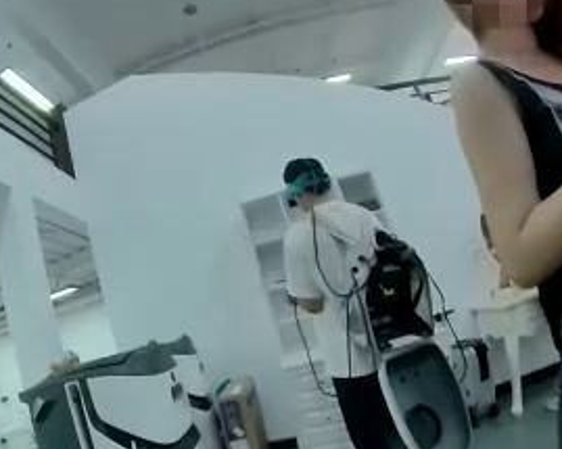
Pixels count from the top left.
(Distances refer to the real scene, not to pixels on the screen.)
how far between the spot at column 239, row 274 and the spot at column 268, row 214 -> 503mm
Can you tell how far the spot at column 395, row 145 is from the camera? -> 2840mm
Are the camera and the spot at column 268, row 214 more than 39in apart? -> Yes
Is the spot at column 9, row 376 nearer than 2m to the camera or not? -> No
